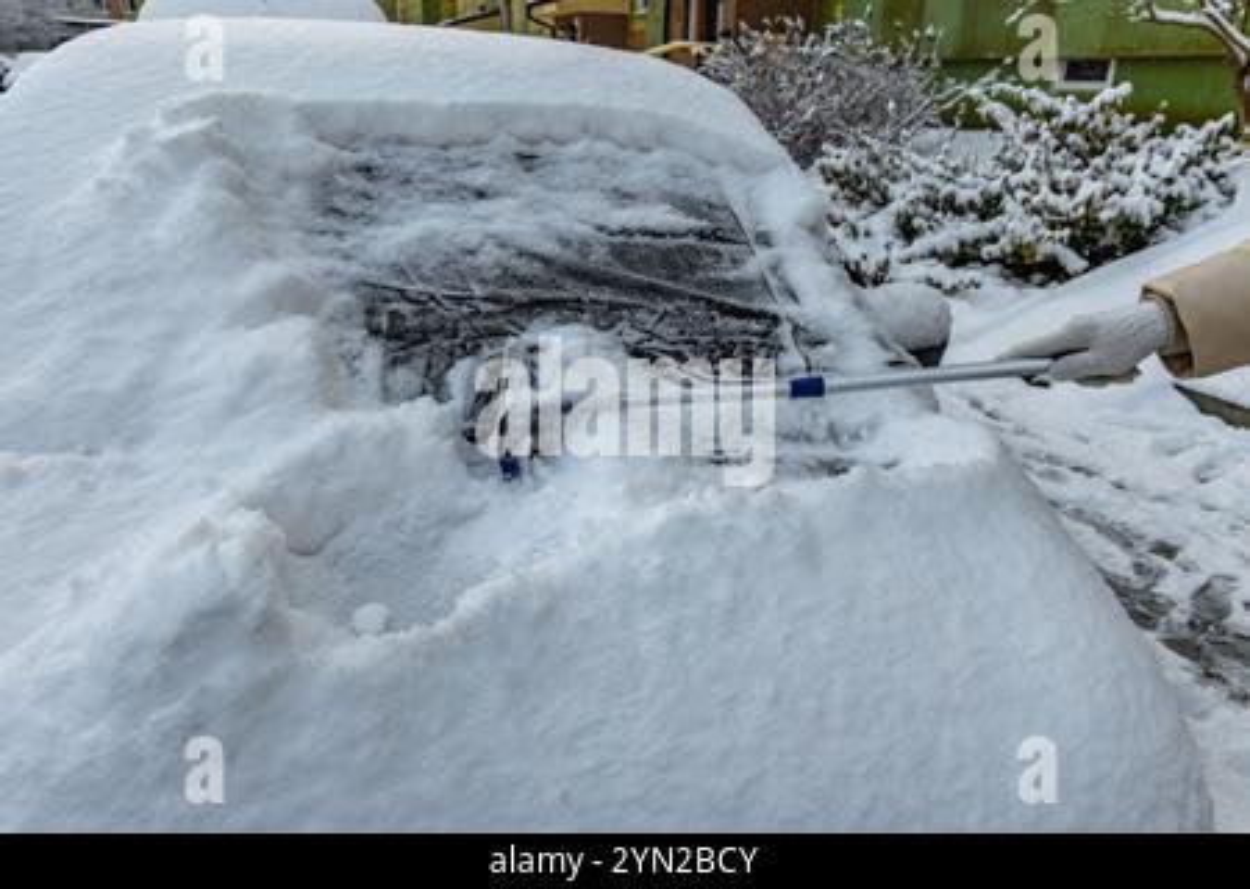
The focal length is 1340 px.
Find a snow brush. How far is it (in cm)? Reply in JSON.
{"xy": [834, 387], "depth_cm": 219.9}
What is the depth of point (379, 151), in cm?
243.1
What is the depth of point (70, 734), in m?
1.576
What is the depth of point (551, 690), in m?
1.666
